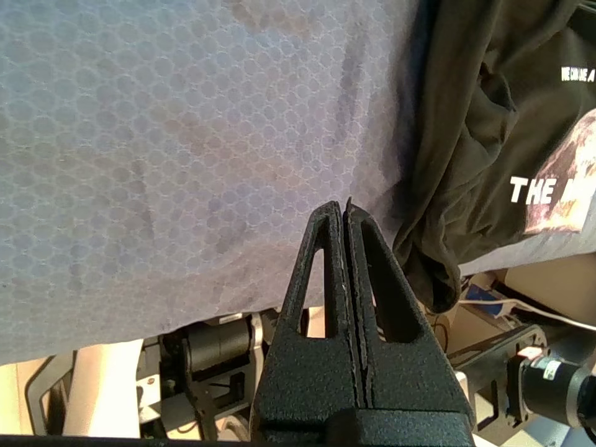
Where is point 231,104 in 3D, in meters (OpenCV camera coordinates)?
(-0.029, -0.052, 0.176)

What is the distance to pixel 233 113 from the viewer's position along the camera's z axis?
0.584 ft

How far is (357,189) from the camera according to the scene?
0.786 ft

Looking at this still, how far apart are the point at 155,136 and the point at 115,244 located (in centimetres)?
5.0

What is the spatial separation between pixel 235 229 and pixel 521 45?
0.695 ft

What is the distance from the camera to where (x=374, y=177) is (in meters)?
0.243

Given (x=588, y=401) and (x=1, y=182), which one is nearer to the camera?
(x=1, y=182)

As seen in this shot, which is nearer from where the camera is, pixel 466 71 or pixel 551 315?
pixel 466 71

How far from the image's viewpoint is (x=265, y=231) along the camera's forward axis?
0.212 m

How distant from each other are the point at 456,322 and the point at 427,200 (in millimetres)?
1427

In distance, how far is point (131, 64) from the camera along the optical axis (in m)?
0.148

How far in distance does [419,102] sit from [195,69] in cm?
13.6

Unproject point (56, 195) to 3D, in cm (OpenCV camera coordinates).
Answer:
(-9.1, -1.0, 15.3)

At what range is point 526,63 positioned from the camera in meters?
0.271

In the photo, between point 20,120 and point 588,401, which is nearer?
point 20,120

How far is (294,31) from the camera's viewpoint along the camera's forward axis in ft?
0.596

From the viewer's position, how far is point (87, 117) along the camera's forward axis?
0.481 ft

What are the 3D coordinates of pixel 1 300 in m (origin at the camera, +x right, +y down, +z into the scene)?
(-0.121, 0.032, 0.165)

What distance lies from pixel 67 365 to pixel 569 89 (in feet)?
2.123

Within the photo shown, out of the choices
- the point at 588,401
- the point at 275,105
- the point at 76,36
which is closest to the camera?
the point at 76,36

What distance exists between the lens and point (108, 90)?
0.482 ft

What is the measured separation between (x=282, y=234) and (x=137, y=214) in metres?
0.077

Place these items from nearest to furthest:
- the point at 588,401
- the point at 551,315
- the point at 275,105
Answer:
the point at 275,105 → the point at 588,401 → the point at 551,315
